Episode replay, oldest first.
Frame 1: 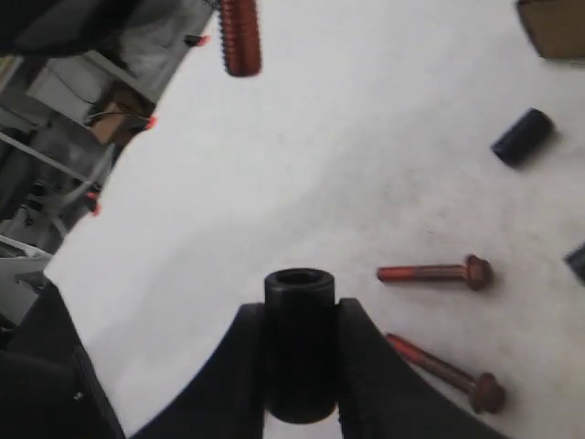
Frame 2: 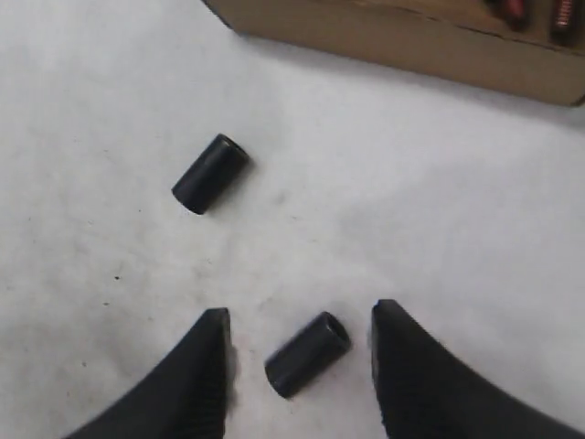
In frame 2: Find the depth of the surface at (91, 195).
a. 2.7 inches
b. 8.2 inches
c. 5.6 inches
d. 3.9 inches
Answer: b.
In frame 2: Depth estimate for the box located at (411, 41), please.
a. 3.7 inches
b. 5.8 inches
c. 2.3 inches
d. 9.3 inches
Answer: b.
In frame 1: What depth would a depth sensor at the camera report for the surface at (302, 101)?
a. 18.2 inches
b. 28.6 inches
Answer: a.
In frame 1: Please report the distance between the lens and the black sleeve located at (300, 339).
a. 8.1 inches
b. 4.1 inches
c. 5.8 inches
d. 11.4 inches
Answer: b.
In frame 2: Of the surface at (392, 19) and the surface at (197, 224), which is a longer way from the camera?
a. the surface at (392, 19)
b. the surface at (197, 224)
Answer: b.
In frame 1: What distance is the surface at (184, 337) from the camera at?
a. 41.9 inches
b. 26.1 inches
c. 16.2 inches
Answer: c.
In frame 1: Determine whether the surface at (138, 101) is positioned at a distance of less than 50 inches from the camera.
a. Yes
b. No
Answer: b.
